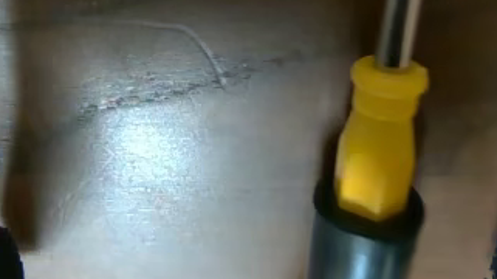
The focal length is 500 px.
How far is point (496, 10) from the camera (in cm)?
7.5
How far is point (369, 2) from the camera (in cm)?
7.5
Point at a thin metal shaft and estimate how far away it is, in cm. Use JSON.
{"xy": [397, 28], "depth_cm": 7.3}
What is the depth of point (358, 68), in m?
0.072
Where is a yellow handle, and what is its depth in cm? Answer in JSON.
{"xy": [377, 149], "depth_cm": 7.2}
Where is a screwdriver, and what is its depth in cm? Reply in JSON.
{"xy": [366, 199], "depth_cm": 7.5}
